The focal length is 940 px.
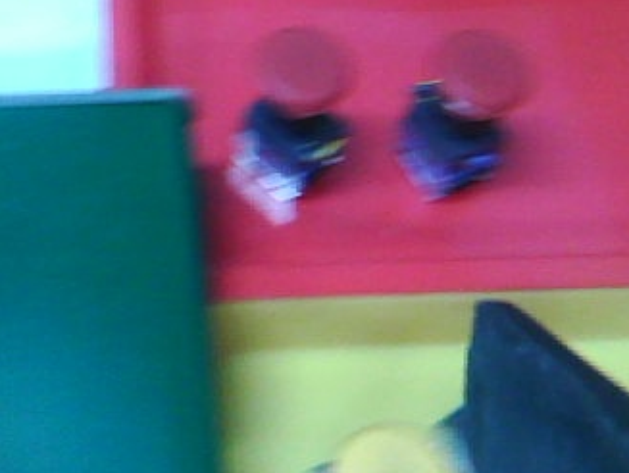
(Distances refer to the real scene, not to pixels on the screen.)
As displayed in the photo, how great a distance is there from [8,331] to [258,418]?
0.110m

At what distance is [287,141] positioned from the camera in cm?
38.1

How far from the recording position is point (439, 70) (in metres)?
0.366

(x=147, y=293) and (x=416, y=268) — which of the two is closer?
(x=147, y=293)

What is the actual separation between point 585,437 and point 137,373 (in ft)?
0.770

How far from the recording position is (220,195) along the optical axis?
1.358 ft

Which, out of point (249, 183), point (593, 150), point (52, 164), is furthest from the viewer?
point (593, 150)

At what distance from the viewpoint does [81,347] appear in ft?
1.016

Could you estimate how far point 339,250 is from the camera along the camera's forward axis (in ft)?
1.344

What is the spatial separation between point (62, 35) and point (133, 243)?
16.3cm

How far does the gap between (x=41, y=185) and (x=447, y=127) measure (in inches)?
6.52

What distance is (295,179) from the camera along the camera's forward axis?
39.8 cm

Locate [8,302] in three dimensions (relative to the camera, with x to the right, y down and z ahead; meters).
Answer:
(-0.102, 0.023, 0.312)

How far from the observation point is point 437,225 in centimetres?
42.1

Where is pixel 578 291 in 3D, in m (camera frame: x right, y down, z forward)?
(0.100, 0.020, 0.379)

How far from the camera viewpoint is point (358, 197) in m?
0.422

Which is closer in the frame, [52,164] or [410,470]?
[410,470]

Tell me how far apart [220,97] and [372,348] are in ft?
0.447

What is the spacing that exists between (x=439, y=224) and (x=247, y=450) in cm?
12.9

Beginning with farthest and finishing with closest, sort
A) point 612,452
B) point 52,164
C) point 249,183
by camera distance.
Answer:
point 249,183
point 52,164
point 612,452

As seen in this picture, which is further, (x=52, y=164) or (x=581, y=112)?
(x=581, y=112)

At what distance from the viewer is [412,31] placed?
466 millimetres

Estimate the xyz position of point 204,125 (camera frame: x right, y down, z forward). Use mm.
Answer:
(-50, -50, 428)
